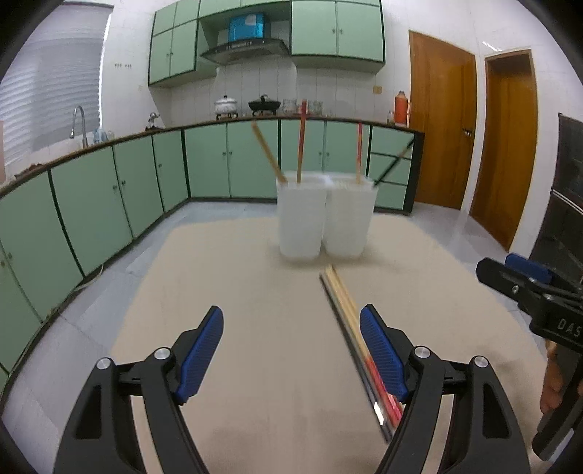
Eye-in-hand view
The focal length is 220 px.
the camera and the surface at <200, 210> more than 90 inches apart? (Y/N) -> N
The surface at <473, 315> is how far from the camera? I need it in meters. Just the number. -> 0.234
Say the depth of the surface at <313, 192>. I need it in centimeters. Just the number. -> 29.1
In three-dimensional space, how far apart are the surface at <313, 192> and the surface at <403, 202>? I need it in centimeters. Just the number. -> 177.2
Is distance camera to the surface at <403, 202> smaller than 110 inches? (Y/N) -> Y
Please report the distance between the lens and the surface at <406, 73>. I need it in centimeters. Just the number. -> 152.1
